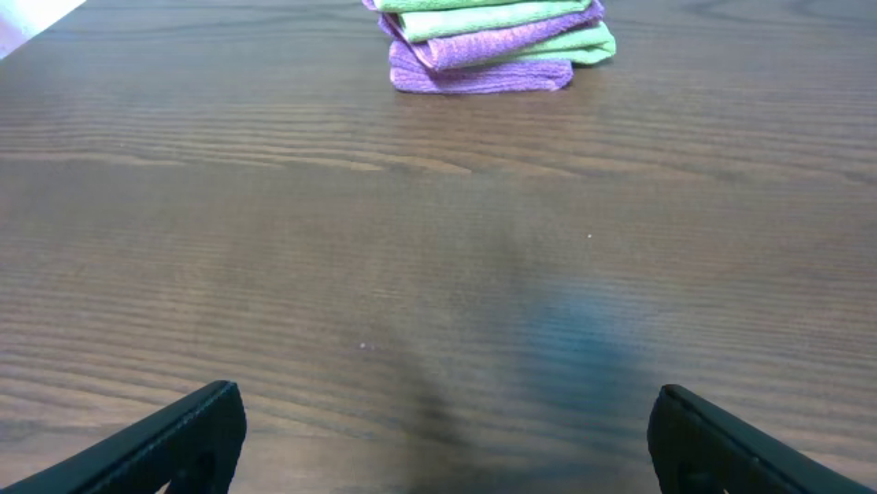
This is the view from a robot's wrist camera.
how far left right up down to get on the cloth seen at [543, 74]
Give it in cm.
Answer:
right 8.2 centimetres, up 4.0 centimetres
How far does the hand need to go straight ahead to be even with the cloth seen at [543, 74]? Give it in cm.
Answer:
31.4 centimetres
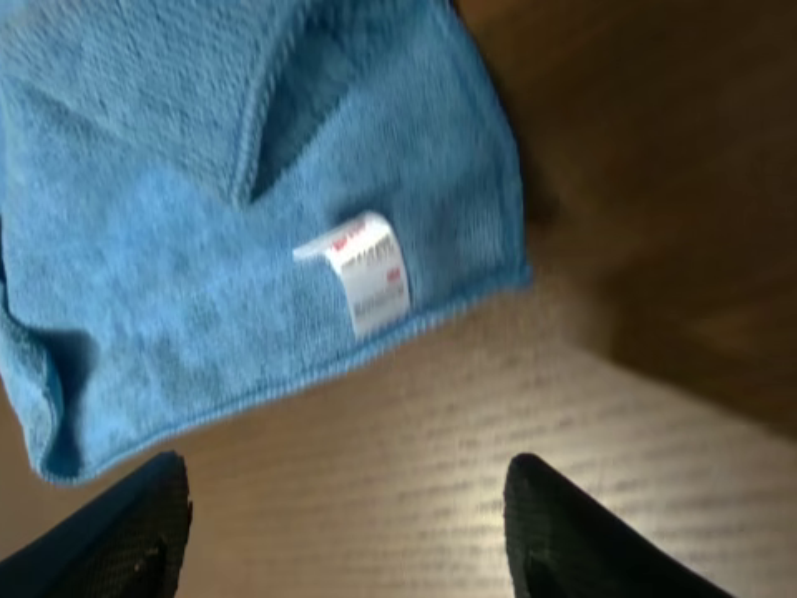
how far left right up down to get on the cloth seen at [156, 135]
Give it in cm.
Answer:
left 3.5 centimetres, up 5.7 centimetres
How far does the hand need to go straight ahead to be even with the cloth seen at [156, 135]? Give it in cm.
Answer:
3.2 centimetres
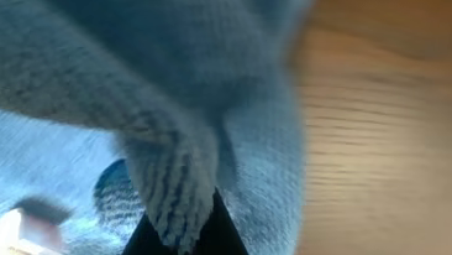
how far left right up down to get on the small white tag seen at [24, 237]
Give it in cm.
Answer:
left 5.8 centimetres, down 4.4 centimetres
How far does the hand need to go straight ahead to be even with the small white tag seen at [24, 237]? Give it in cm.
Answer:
3.4 centimetres
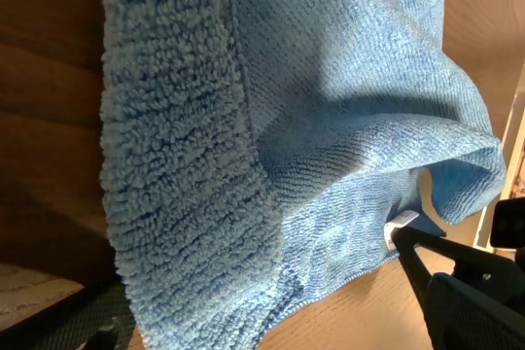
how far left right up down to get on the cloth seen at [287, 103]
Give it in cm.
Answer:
right 0.5 centimetres, up 4.3 centimetres
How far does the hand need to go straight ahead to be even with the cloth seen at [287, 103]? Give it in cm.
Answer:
5.4 centimetres
